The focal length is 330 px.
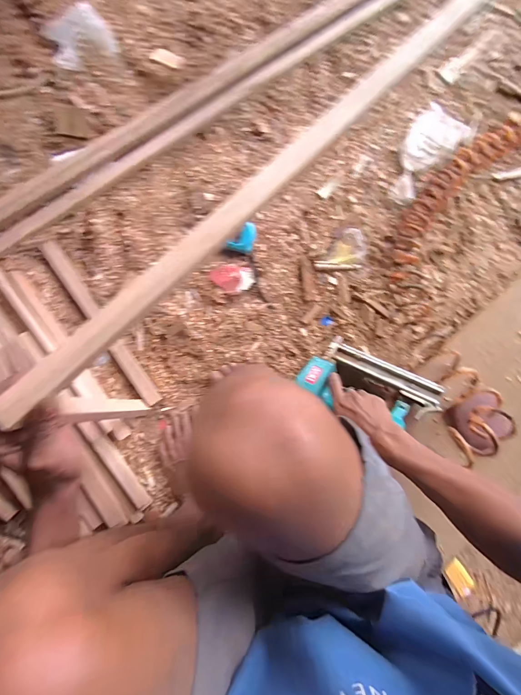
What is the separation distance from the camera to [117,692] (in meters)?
0.189

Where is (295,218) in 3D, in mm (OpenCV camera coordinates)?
(71, -262, 673)

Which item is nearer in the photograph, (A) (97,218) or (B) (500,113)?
(A) (97,218)

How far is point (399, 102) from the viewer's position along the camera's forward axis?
28.37 inches

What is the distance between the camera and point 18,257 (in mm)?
590

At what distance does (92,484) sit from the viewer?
0.531m

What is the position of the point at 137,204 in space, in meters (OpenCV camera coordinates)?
(-0.233, -0.269, 0.627)

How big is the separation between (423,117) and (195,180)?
1.681 ft

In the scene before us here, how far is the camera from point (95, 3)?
629 mm

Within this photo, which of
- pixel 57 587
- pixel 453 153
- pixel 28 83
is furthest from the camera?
pixel 453 153

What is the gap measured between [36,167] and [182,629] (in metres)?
0.731

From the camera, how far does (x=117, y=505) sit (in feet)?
1.783

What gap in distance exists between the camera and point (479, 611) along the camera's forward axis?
23.20 inches

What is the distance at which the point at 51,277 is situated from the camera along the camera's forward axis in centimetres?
60.0

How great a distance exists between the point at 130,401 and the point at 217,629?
1.291 feet

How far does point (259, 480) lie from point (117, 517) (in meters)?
0.464

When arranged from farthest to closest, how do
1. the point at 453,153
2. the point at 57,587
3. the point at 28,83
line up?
the point at 453,153
the point at 28,83
the point at 57,587

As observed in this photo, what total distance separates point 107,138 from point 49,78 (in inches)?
5.60

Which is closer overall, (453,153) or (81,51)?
(81,51)

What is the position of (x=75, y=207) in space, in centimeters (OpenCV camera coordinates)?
(-33.6, -25.5, 60.4)

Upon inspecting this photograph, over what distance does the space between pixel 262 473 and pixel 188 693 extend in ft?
0.637

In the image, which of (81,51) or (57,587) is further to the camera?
(81,51)

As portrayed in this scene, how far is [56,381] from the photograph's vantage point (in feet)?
0.841
